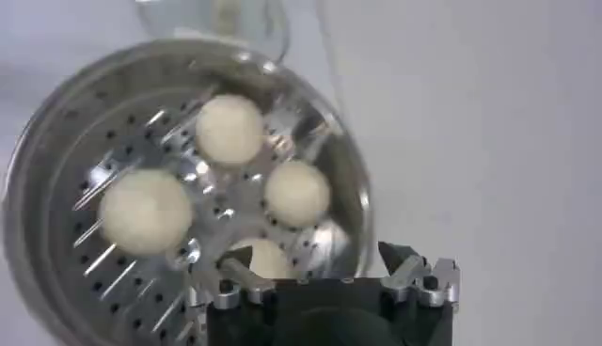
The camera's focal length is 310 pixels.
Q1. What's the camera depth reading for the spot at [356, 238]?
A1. 30.9 cm

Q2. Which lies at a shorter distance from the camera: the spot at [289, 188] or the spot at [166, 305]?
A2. the spot at [166, 305]

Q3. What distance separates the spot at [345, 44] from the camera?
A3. 68.6 cm

